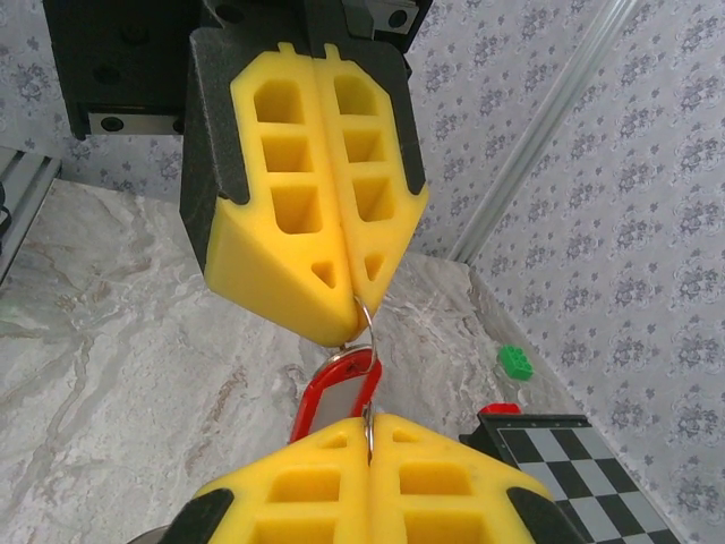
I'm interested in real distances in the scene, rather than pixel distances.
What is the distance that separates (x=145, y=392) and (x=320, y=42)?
0.367 metres

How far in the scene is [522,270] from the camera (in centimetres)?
81.8

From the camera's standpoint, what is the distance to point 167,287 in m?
0.494

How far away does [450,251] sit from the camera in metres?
0.945

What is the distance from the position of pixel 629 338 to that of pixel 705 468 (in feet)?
0.583

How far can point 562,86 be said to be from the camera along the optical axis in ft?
2.515

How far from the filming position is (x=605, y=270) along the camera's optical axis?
2.224 feet

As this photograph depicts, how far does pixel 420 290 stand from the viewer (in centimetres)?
73.2

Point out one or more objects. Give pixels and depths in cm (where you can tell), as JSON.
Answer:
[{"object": "red key tag", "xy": [341, 365], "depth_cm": 11.1}, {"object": "thin wire ring", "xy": [369, 324]}]

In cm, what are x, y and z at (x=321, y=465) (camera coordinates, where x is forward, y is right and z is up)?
(7.2, -0.7, -3.1)

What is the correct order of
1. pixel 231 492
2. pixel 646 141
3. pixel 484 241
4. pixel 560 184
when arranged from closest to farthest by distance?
1. pixel 231 492
2. pixel 646 141
3. pixel 560 184
4. pixel 484 241

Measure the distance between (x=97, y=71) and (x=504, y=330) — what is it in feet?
2.342

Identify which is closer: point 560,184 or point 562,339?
point 562,339

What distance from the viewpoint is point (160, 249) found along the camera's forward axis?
0.542m

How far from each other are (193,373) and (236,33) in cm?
38.0

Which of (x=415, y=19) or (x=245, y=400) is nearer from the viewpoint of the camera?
(x=415, y=19)

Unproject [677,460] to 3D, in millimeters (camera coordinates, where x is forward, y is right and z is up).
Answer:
(554, 398, -238)

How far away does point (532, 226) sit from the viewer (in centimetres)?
81.3
